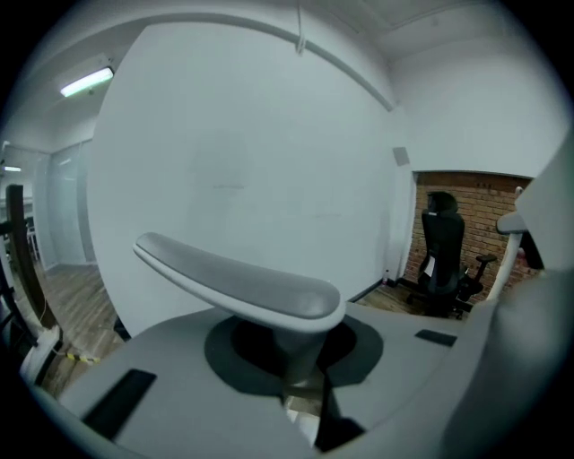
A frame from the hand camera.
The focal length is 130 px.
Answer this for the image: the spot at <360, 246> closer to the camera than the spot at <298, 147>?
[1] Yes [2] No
2

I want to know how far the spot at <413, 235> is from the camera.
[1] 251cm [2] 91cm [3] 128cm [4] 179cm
3

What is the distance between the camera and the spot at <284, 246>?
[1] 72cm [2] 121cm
1

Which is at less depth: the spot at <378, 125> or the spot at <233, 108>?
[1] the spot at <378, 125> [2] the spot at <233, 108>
2

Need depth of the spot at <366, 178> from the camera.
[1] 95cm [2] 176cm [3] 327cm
1

